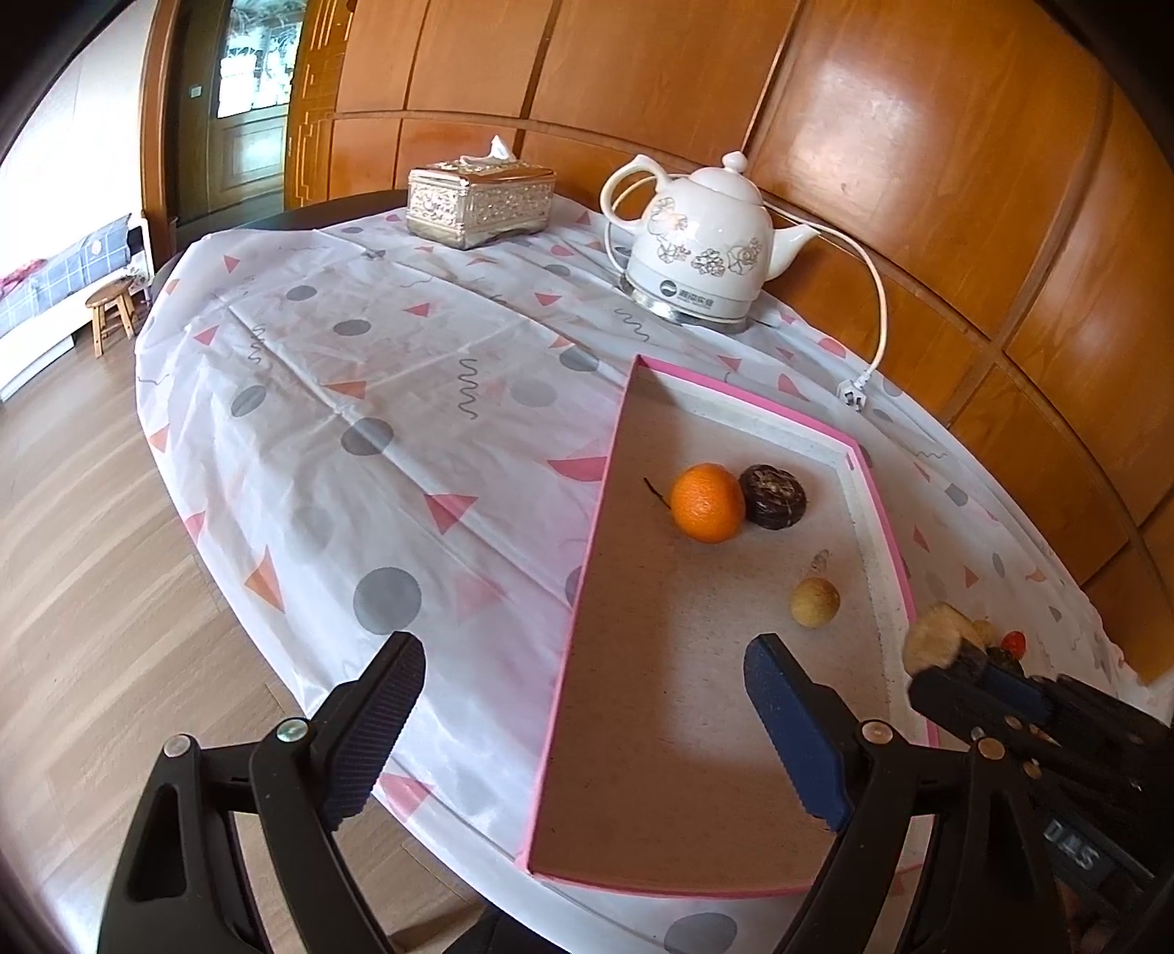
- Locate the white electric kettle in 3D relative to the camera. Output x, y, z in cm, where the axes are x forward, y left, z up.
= [36.7, -11.8, 25.3]
